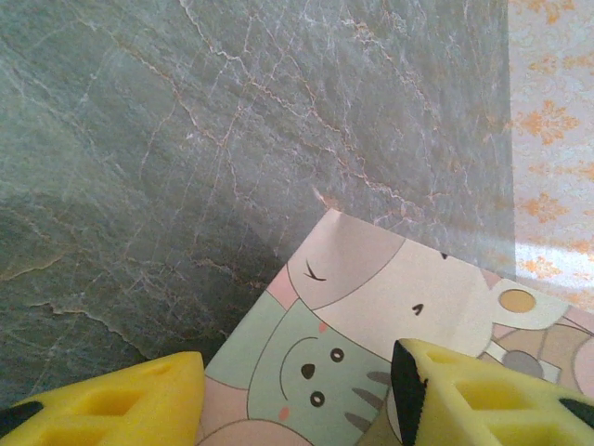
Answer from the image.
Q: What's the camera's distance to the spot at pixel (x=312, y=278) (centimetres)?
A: Approximately 13.0 centimetres.
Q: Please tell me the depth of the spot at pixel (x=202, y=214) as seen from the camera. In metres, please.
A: Somewhere near 0.134 metres.
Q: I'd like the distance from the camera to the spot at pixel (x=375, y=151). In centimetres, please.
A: Looks like 21.6 centimetres.
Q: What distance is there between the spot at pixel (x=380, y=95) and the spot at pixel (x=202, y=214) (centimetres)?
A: I'd say 13.1 centimetres.
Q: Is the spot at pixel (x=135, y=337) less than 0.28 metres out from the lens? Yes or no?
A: yes
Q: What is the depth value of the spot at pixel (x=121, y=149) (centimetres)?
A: It's 10.9 centimetres away.
